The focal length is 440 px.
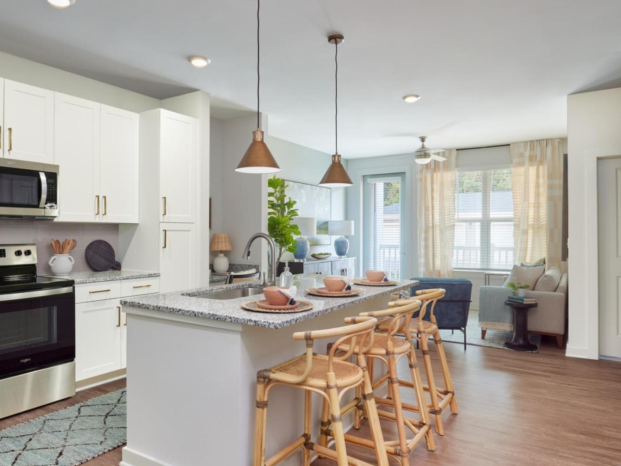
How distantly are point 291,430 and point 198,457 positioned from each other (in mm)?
485

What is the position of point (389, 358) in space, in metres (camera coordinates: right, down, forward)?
(0.41, 0.65, 2.32)

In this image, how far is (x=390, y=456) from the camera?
2.48m

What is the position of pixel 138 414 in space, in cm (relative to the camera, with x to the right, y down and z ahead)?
(-89, 94, 225)

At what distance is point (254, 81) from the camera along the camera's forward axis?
4168 millimetres

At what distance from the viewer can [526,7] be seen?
289 centimetres

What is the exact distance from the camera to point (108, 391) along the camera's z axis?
339cm

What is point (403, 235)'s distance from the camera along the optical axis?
826 cm

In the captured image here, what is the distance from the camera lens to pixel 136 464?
2.24 meters

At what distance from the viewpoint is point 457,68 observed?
154 inches

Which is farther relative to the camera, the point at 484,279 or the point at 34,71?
the point at 484,279

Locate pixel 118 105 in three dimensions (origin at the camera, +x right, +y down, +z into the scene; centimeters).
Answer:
(-184, -122, 415)

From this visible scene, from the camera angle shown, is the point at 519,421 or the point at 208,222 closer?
the point at 519,421

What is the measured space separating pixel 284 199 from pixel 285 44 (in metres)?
2.97

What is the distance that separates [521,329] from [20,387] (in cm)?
473

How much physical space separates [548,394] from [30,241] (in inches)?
169

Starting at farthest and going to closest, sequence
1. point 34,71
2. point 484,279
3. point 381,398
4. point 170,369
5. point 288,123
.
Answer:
point 484,279, point 288,123, point 34,71, point 381,398, point 170,369

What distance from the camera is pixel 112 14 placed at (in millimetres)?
2821

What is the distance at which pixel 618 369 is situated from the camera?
13.8ft

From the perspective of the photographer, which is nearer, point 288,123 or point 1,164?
point 1,164

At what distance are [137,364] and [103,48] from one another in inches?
97.2

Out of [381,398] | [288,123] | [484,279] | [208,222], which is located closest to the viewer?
[381,398]

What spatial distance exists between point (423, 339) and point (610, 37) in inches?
104
